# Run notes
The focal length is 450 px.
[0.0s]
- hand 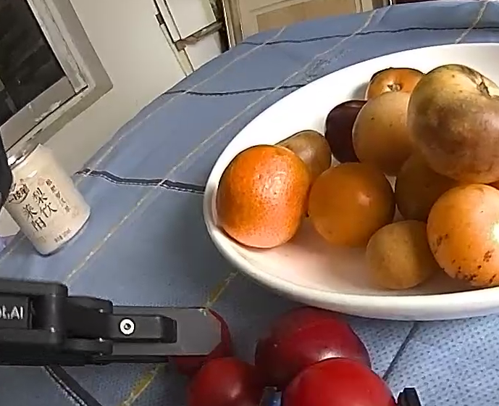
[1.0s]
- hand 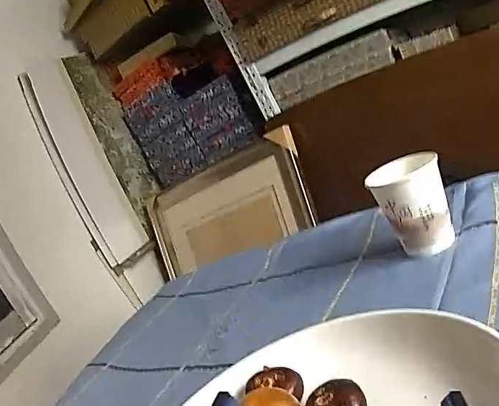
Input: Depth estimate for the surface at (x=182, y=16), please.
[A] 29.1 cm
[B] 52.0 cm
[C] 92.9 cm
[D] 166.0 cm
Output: D
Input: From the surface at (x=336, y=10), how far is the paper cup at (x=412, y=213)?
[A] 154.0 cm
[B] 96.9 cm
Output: B
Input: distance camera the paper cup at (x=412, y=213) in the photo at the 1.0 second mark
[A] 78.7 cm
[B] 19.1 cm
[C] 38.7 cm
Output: C
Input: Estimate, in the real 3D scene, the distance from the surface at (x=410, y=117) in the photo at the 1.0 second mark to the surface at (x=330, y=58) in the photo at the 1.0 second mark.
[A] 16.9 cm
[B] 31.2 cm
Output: B
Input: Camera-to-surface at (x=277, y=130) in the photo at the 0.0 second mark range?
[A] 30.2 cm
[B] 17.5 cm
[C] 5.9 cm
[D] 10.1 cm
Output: A
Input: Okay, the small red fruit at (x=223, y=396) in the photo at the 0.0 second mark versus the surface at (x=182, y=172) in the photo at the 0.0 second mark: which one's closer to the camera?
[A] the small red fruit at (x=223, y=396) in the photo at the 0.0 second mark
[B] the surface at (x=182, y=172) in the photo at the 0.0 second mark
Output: A
